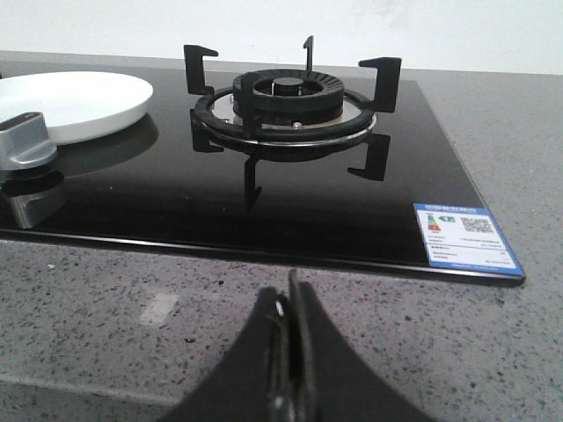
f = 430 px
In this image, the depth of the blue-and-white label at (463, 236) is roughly 9.9 inches.
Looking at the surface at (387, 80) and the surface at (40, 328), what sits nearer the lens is the surface at (40, 328).
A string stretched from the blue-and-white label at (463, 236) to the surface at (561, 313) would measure 2.4 inches.
